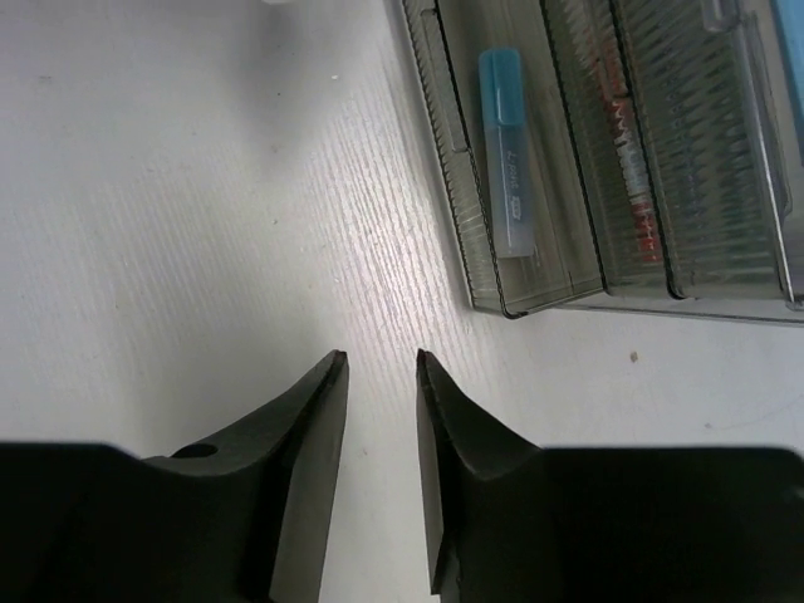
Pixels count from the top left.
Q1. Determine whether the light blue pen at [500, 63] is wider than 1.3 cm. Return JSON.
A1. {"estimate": true}

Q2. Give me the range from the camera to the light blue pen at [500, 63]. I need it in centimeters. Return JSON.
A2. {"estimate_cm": 27.5}

